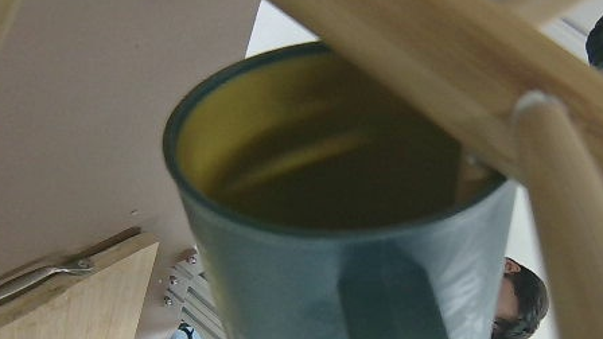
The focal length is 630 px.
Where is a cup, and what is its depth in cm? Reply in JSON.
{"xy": [353, 271], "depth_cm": 10.8}
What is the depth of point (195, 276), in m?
0.597
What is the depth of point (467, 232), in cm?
11.2
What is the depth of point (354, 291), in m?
0.110
